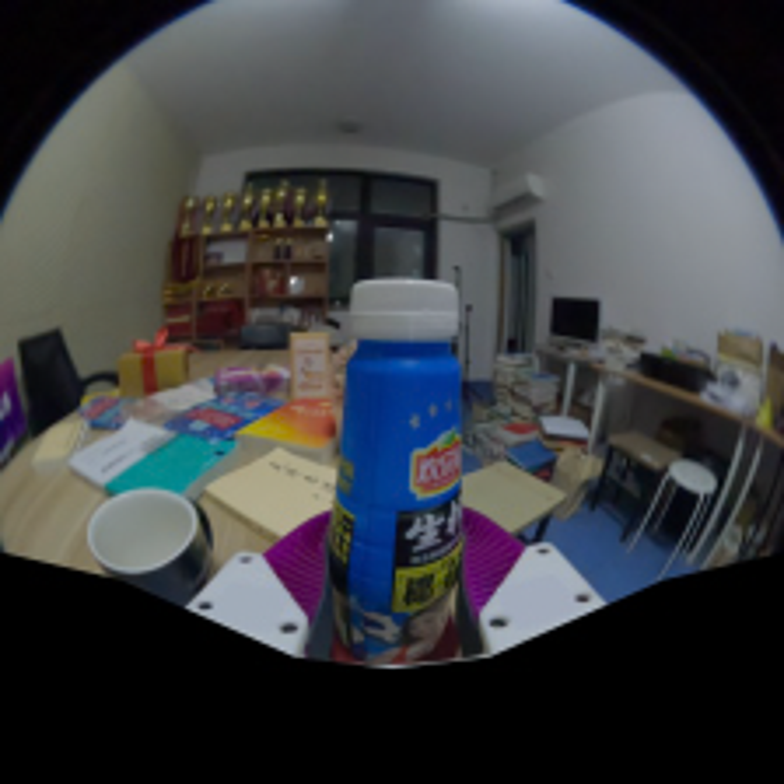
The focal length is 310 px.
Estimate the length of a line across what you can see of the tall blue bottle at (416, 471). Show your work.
Physical size ~ 3.7 cm
Edges: (342, 467), (461, 474)
Size in pixels = sqrt((461 - 342)**2 + (474 - 467)**2) = 119 px
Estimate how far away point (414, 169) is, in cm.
302.3
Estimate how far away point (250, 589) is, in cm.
7.0
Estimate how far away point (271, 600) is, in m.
0.068
